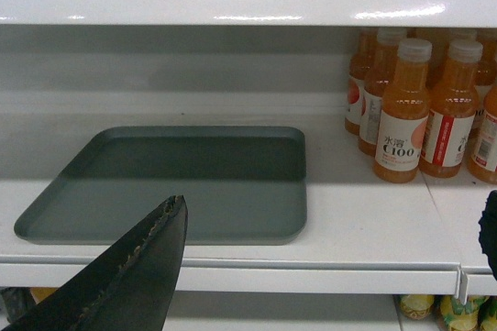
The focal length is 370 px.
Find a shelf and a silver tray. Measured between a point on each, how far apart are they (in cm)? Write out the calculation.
Shelf: at (381, 216), depth ≈ 46.5 cm
Silver tray: at (181, 181), depth ≈ 52.7 cm
Gap across the image ≈ 27.5 cm
Depth gap = 52.7 - 46.5 = 6.2 cm
Total distance = sqrt(gap across the image^2 + depth gap^2) = sqrt(27.5^2 + 6.2^2) = 28.2 cm
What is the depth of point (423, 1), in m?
0.25
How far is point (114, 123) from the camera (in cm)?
67.1
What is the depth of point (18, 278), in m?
0.41
